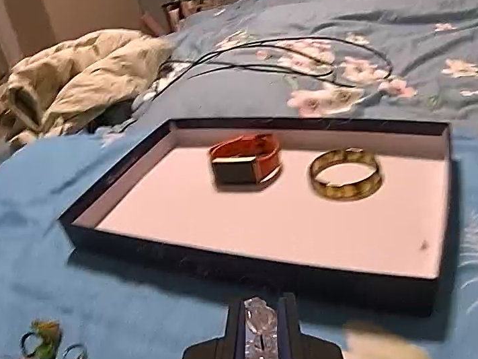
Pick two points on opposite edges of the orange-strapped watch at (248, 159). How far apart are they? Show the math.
Physical size ≈ 6.0 cm
Endpoints: (210, 163), (279, 157)
Size in pixels = sqrt((279 - 210)^2 + (163 - 157)^2) = 69 px
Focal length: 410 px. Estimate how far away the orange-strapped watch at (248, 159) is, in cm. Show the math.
Distance = focal length * physical size / size in pixels = 410 * 6.0 / 69 = 35.7 cm
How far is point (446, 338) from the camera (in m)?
0.203
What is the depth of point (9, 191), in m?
0.463
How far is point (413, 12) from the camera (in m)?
1.061
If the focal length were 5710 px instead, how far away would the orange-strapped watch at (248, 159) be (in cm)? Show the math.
Distance = focal length * physical size / size in pixels = 5710 * 6.0 / 69 = 496.5 cm
